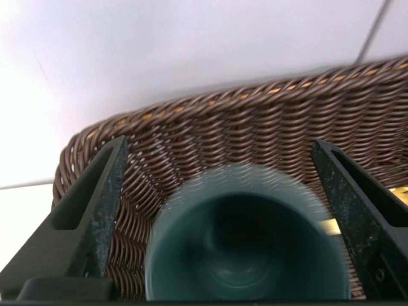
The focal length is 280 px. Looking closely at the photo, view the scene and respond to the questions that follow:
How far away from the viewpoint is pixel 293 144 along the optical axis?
21.0 centimetres

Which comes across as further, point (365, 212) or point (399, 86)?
point (399, 86)

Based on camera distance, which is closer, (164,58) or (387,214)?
(387,214)

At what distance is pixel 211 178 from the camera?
215 millimetres

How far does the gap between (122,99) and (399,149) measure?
230 millimetres

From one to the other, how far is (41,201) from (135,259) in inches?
5.62

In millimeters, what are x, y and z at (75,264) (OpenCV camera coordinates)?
(-33, 29, 69)

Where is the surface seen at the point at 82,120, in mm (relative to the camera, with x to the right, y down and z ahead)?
(-91, -24, 203)

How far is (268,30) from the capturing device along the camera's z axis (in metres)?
0.16

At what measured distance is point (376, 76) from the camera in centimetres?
17.4

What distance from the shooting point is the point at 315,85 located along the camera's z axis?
0.568ft

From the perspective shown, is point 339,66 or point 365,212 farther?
point 339,66

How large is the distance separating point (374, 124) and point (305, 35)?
0.10m

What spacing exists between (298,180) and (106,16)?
0.19 meters

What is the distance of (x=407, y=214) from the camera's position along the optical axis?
8.3cm

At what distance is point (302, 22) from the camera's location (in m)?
0.16

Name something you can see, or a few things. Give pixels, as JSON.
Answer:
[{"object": "teal cup", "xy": [245, 246]}]

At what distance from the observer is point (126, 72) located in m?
0.17
